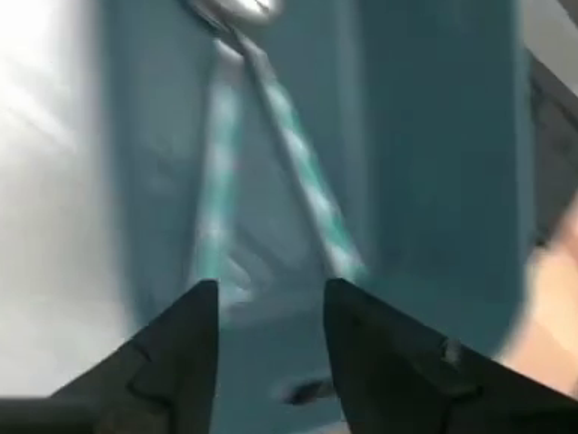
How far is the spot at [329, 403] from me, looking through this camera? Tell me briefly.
It's about 6.1 inches away.
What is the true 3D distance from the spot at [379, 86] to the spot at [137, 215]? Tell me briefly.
The distance is about 4.7 inches.
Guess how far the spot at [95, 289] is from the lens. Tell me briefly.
That's 7.3 inches.
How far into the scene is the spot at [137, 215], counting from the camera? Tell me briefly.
About 7.5 inches from the camera.
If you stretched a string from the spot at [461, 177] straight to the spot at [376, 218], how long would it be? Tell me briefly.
Somewhere around 1.8 inches.
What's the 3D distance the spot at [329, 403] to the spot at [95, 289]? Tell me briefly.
They're about 3.9 inches apart.
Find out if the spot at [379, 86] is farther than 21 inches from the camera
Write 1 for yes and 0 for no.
0
